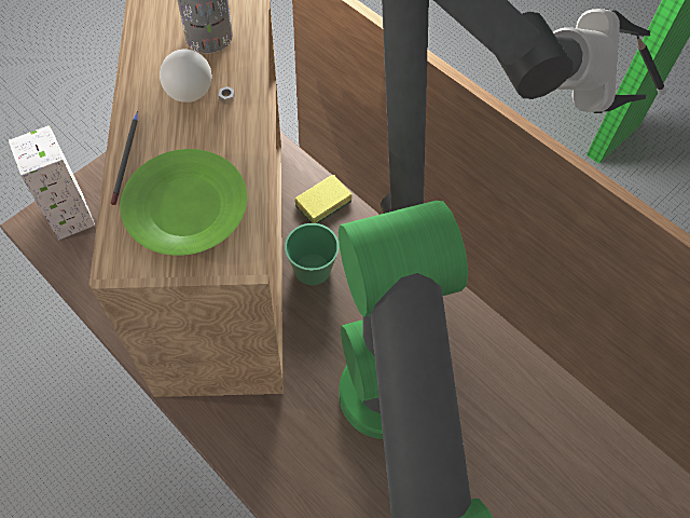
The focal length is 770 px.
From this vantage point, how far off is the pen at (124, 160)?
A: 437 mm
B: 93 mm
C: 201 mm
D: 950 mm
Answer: D
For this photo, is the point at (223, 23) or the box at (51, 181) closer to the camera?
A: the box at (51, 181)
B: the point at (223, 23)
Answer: B
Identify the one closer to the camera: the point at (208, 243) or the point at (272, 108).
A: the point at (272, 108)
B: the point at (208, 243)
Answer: B
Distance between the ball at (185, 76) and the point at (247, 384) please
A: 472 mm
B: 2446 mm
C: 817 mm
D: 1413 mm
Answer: A
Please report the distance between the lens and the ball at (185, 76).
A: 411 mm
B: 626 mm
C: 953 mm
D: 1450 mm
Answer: C
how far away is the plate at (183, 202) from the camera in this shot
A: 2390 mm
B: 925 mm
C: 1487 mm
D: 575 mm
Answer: B
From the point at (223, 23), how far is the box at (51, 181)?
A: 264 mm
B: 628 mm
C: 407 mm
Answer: C
